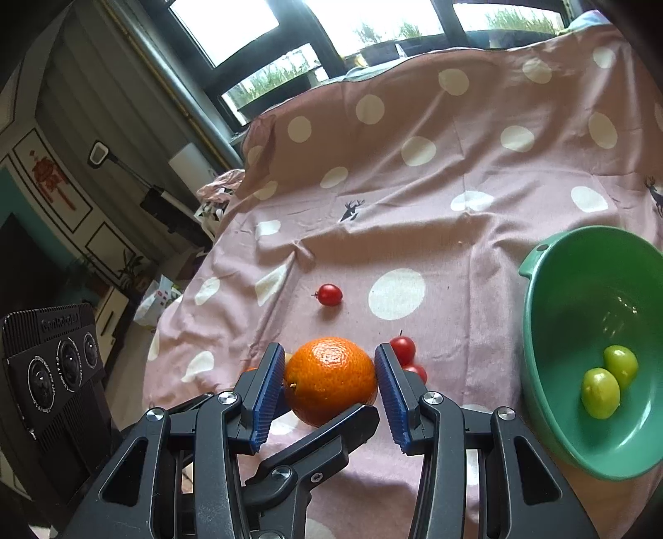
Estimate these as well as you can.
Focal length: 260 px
(1) What's the camera depth reading for pixel (x=424, y=188), in metres?
Solution: 0.362
(2) farther from camera: pixel (x=281, y=282) or pixel (x=389, y=289)?
Solution: pixel (x=281, y=282)
(3) Depth-wise, pixel (x=359, y=98) or pixel (x=347, y=411): which comes first?
Solution: pixel (x=347, y=411)
(4) What depth would a depth sensor at the camera report for pixel (x=324, y=300), in metres?
Solution: 0.312
